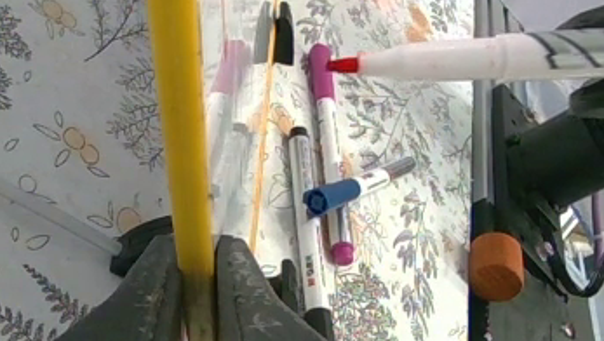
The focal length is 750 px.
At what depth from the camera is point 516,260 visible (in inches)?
17.56

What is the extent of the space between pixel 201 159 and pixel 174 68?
0.064 feet

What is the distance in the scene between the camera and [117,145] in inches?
11.02

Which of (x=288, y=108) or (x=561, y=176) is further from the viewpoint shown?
(x=561, y=176)

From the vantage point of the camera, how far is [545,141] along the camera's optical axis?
0.564 metres

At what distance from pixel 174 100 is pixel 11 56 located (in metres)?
0.196

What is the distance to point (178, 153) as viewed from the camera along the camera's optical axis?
0.099 m

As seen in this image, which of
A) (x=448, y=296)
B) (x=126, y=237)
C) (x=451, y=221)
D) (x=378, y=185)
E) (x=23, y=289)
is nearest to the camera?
(x=23, y=289)

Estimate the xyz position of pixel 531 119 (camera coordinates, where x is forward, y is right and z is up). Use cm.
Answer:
(67.2, 19.4, 4.5)

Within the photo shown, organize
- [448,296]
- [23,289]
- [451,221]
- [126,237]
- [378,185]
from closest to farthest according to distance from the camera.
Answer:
[23,289] → [126,237] → [378,185] → [448,296] → [451,221]

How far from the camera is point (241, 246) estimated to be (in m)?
0.134

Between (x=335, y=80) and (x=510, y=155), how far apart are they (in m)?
0.191

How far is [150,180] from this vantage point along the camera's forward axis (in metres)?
0.284

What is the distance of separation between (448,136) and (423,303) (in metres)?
0.173

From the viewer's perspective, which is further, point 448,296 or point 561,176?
point 561,176

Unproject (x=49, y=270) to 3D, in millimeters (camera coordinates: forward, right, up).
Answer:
(230, -80, -32)

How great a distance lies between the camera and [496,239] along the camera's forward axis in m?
0.456

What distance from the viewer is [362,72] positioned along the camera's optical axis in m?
0.158

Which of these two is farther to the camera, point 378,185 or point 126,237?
point 378,185

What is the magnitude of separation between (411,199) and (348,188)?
0.104 metres

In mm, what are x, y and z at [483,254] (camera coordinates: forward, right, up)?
(448, 102, -48)

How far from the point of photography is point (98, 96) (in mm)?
286

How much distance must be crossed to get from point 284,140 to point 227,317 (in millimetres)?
274
